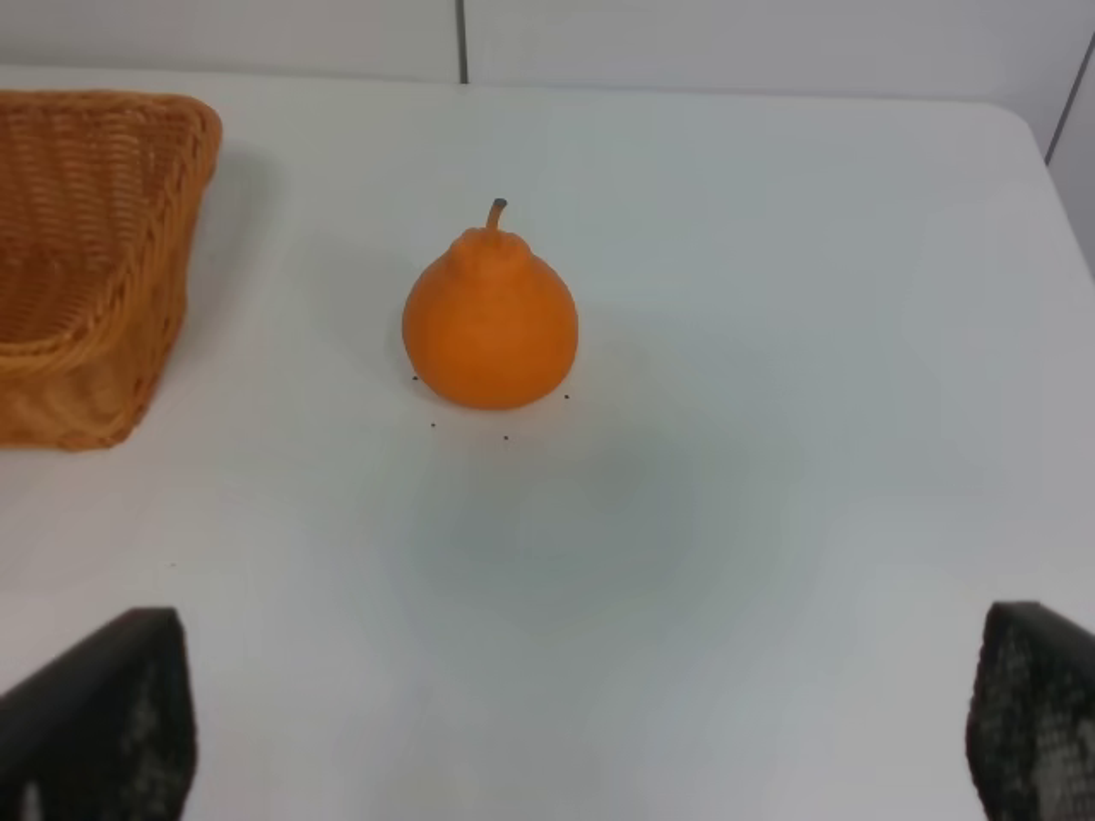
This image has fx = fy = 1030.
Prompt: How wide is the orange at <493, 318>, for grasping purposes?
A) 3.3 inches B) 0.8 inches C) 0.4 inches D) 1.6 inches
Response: A

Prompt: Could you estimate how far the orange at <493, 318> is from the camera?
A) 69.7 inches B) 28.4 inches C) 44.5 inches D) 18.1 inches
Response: D

